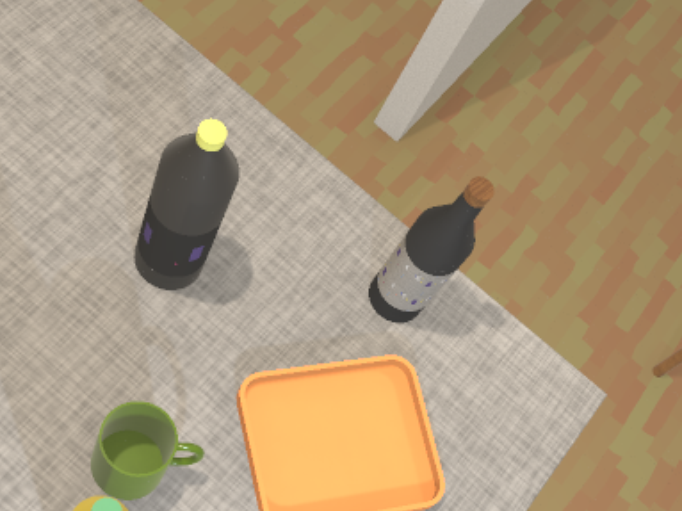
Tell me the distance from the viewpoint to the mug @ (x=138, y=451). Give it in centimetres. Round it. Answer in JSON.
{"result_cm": 139}

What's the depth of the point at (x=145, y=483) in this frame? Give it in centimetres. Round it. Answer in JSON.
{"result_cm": 131}

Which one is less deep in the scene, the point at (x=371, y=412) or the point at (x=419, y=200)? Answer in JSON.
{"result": "point at (x=371, y=412)"}

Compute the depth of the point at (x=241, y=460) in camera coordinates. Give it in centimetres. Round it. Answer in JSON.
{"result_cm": 143}

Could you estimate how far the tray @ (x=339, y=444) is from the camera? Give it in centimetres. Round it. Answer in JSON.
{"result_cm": 147}

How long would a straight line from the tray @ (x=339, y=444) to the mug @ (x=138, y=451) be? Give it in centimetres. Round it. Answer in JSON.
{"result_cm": 25}

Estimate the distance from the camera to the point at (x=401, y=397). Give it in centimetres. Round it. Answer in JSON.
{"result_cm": 152}

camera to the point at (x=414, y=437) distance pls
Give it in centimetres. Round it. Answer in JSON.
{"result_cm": 150}

